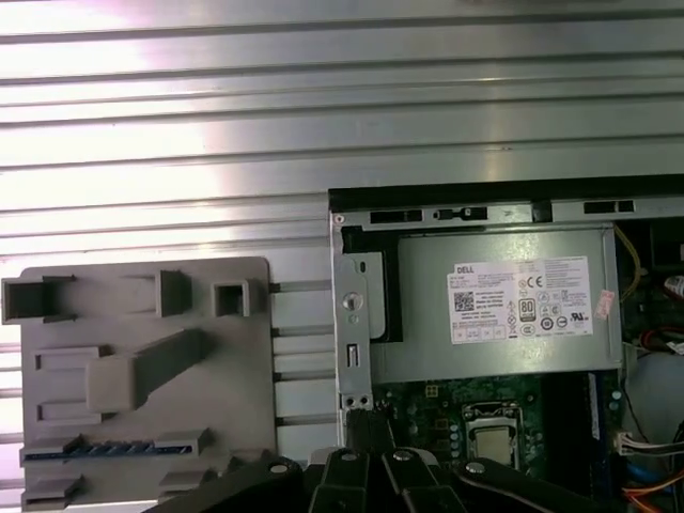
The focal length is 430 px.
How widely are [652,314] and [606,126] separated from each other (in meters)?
0.18

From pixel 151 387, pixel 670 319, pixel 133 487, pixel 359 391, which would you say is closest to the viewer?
pixel 359 391

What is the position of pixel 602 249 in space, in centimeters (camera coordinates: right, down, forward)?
(14.2, -0.7, 22.8)

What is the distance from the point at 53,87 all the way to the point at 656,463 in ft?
2.01

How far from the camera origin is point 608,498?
1.128 ft

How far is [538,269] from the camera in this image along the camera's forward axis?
227 millimetres

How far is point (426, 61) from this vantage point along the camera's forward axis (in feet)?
1.27

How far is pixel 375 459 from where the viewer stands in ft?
0.40

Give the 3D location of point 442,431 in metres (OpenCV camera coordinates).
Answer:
(0.088, 0.145, 0.362)

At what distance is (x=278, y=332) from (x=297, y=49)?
0.26 m

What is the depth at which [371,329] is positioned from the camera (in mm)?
212

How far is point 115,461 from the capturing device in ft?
1.20

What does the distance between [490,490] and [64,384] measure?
387 millimetres

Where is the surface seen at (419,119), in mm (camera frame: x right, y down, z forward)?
(72, -131, 386)

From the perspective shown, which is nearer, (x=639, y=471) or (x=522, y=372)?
(x=522, y=372)

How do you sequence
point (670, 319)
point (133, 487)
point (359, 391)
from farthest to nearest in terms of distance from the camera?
point (133, 487) → point (670, 319) → point (359, 391)

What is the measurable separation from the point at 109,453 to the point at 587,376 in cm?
40.2

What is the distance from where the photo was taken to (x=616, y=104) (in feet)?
1.28

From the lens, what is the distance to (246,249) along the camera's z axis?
379 mm

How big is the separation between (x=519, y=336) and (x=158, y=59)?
379 millimetres

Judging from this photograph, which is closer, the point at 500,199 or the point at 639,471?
the point at 500,199

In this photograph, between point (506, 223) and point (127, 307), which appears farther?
point (127, 307)

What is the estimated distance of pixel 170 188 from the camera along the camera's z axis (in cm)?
38.0
